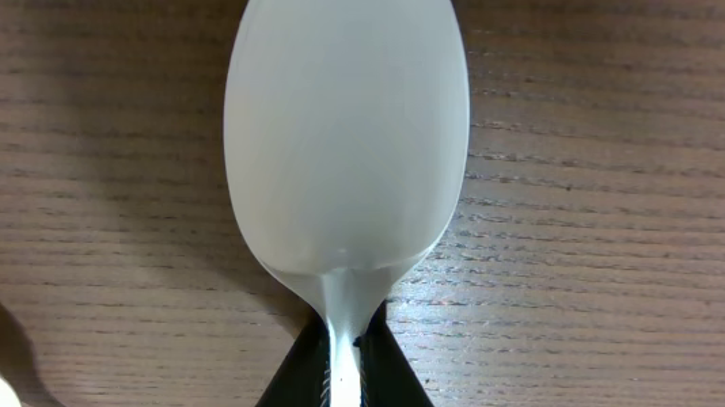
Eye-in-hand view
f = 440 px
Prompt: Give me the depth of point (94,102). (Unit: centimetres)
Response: 6.3 centimetres

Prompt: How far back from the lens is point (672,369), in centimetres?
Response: 10.8 centimetres

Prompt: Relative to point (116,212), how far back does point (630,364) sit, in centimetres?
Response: 3.2 centimetres

